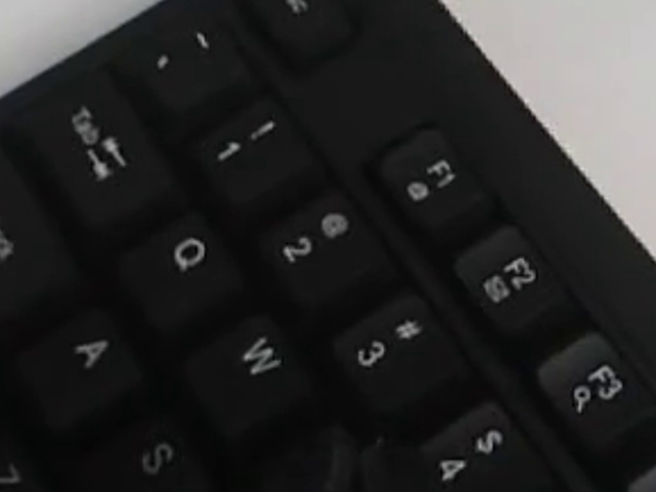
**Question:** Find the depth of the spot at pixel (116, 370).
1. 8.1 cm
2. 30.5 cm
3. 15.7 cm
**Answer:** 3

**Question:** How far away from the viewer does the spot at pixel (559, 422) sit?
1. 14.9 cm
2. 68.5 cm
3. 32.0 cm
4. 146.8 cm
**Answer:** 1

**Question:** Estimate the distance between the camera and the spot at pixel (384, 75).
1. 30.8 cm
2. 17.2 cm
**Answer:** 2

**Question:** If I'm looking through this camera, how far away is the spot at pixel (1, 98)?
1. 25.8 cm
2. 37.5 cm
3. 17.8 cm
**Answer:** 3

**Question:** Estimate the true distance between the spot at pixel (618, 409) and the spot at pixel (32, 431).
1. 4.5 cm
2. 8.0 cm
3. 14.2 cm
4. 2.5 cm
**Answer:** 2

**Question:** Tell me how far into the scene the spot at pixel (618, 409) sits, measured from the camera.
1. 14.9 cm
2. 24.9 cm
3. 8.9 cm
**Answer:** 1

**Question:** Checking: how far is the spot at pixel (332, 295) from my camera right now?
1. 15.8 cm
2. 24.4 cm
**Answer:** 1

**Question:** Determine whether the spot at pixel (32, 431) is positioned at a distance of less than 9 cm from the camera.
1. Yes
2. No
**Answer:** 2

